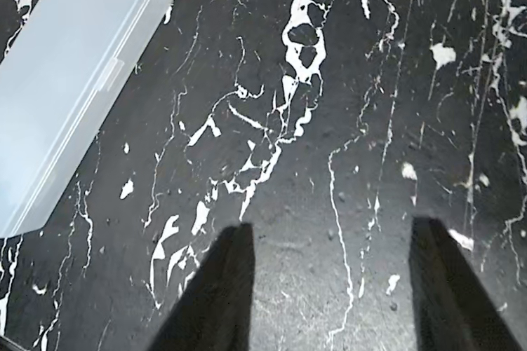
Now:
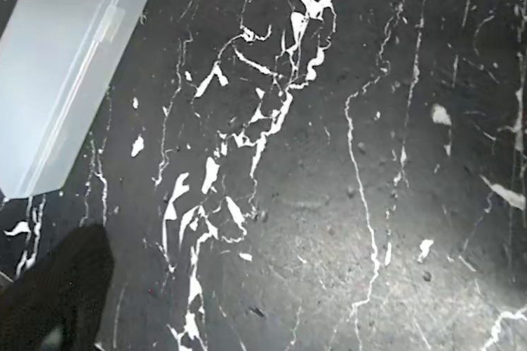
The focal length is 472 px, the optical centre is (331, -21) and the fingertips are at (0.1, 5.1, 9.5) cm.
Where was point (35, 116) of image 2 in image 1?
[27, 157]
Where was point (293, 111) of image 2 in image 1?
[281, 163]
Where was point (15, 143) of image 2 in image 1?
[3, 183]
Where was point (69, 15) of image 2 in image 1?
[70, 62]
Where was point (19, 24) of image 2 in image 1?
[11, 66]
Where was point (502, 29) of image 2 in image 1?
[459, 104]
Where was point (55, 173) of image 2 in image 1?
[40, 212]
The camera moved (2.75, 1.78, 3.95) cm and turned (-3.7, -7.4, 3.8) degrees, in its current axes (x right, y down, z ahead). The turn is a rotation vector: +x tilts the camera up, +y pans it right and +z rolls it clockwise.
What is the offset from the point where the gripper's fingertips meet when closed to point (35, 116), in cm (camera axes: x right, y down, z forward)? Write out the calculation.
Match in image 1: (27, 157)
Lens distortion: small
Corrected for the turn = (27, 157) rotated by (3.7, 7.4, -3.8) degrees = (122, 128)
Shift in x = 122 − 35 = 87 px
Pixels from centre = 122 − 331 = -209 px
Depth = (focal length × move right − pixels from centre × move ahead) ÷ shift = (472 × 2.75 − (-209) × 3.95) ÷ 87 = (1298 − (-825.55)) ÷ 87 = 2123.55 ÷ 87 = 24.4 cm
Right of the camera ≈ -15.2 cm
Down from the camera ≈ 6.6 cm
From the fingertips = (right, down, depth) − fingertips = (-15.2, 6.6, 24.4) − (0.1, 5.1, 9.5) = (-15.3, 1.5, 14.9) cm
Between the fingers? no
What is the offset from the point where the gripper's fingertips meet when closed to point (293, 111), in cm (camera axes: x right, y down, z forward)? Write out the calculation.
Match in image 1: (281, 163)
Lens distortion: small
Corrected for the turn = (281, 163) rotated by (3.7, 7.4, -3.8) degrees = (354, 129)
Shift in x = 354 − 293 = 61 px
Pixels from centre = 354 − 331 = 23 px
Depth = (focal length × move right − pixels from centre × move ahead) ÷ shift = (472 × 2.75 − 23 × 3.95) ÷ 61 = (1298 − 90.85) ÷ 61 = 1207.15 ÷ 61 = 19.8 cm
Right of the camera ≈ -1.6 cm
Down from the camera ≈ 5.2 cm
From the fingertips = (right, down, depth) − fingertips = (-1.6, 5.2, 19.8) − (0.1, 5.1, 9.5) = (-1.7, 0.1, 10.3) cm
Between the fingers? no
